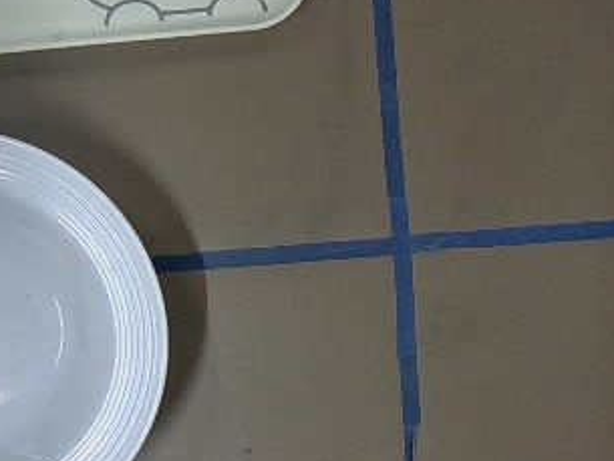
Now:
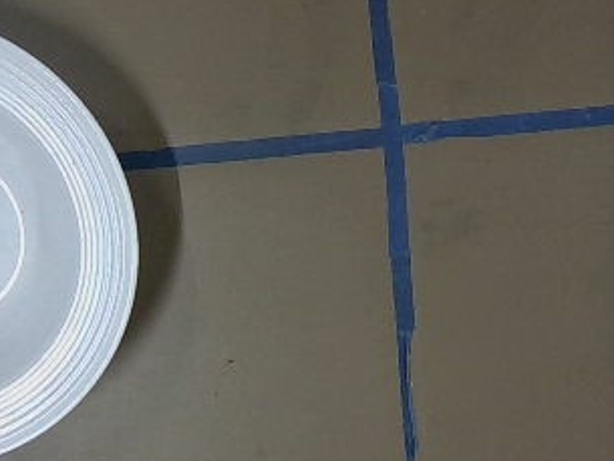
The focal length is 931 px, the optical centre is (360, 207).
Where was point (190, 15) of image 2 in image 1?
[221, 134]
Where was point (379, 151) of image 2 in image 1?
[389, 259]
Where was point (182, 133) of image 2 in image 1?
[210, 240]
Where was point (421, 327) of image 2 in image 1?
[426, 422]
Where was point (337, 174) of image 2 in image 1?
[351, 279]
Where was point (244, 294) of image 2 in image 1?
[263, 389]
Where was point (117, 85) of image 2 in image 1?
[153, 196]
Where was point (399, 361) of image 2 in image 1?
[405, 453]
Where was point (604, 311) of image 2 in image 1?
[597, 410]
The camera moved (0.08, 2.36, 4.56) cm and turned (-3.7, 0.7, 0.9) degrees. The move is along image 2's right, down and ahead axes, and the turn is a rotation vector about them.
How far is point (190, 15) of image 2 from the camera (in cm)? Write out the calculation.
In image 1: (221, 134)
Lens distortion: small
Without the rotation = (221, 134) rotated by (3.7, -0.7, -0.9) degrees = (207, 75)
Shift in y = 75 - 15 = 60 px
Pixels from centre = 75 - 207 = -132 px
Depth = (focal length × move down - pixels from centre × move ahead) / shift = (931 × 2.36 - (-132) × 4.56) / 60 = (2197.16 - (-601.92)) / 60 = 2799.08 / 60 = 46.7 cm
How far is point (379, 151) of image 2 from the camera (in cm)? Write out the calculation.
In image 1: (389, 259)
Lens distortion: small
Without the rotation = (389, 259) rotated by (3.7, -0.7, -0.9) degrees = (378, 198)
Shift in y = 198 - 151 = 47 px
Pixels from centre = 198 - 207 = -9 px
Depth = (focal length × move down - pixels from centre × move ahead) / shift = (931 × 2.36 - (-9) × 4.56) / 47 = (2197.16 - (-41.04)) / 47 = 2238.2 / 47 = 47.6 cm
